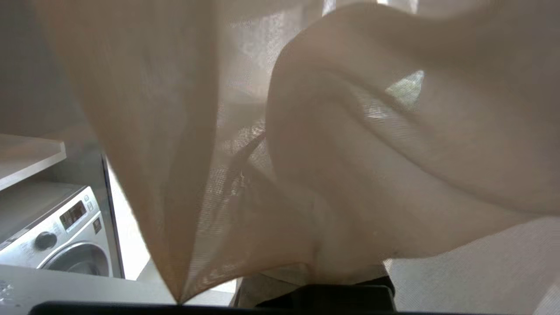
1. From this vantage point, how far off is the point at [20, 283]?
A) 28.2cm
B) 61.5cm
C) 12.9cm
A
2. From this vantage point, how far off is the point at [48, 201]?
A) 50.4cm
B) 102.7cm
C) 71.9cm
B
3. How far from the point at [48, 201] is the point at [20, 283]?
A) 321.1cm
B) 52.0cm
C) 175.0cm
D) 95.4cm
D
